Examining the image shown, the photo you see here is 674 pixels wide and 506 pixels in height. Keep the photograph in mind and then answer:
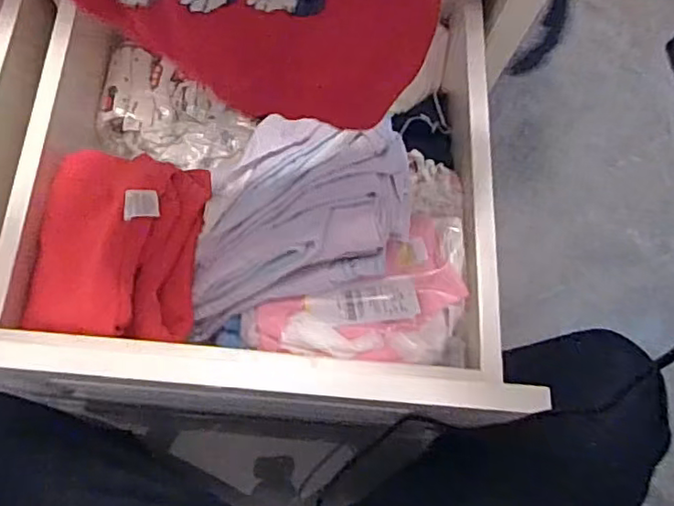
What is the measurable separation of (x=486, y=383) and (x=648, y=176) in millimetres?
612

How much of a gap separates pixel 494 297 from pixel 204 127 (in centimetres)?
39.4

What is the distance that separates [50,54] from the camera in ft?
1.913

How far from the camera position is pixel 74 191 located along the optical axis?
0.573 m

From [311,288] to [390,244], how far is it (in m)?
0.094

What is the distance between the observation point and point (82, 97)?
2.198ft

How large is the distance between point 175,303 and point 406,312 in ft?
0.727

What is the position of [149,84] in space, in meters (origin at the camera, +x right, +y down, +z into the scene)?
(-0.229, -0.205, 0.705)

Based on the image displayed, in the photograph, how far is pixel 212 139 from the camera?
730 millimetres

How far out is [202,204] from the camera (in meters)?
0.600

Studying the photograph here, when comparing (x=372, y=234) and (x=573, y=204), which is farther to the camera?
(x=573, y=204)

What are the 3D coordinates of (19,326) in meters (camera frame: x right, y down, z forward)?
(-0.290, 0.066, 0.524)

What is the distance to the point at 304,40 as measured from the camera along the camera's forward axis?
0.422 metres

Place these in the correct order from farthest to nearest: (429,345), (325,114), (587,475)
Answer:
(587,475)
(429,345)
(325,114)

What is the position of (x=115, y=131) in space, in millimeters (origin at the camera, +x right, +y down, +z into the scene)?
(-267, -147, 694)

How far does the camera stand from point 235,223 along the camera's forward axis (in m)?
0.583

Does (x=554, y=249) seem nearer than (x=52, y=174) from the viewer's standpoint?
No

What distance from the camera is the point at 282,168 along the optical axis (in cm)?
58.7

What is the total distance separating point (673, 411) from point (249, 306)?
26.61 inches

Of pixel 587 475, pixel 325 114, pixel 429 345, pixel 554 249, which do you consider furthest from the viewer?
pixel 554 249

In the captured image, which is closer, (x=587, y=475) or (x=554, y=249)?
(x=587, y=475)

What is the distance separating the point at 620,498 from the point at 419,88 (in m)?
0.471

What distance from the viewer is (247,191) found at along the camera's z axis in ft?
1.954
